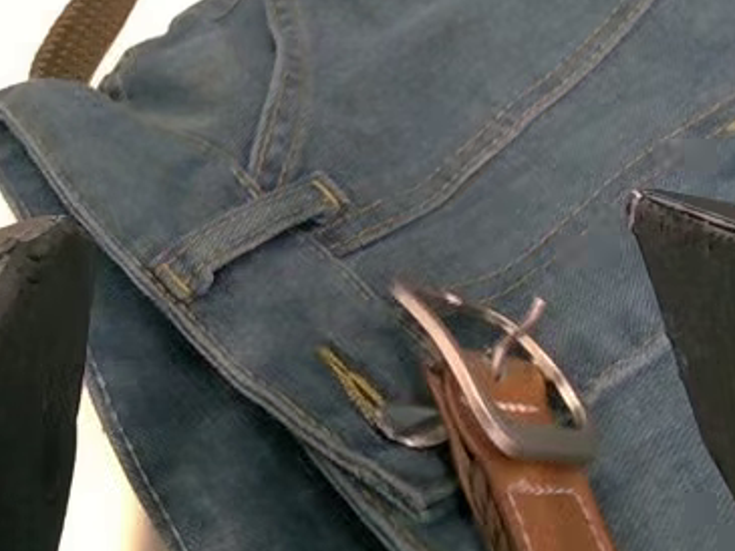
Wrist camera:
| more distant: pixel (488, 517) or pixel (113, 435) | pixel (113, 435) |
| camera-to-buckle located at (490, 377) distance | 16.2 centimetres |
| pixel (361, 292) minus pixel (725, 306) depth | 11.2 centimetres |
| range to pixel (286, 159) | 22.8 centimetres |
| closest to lens, pixel (397, 527) or pixel (522, 157) | pixel (397, 527) |
| spatial distance the buckle located at (490, 377) to pixel (113, 435) | 8.0 centimetres |
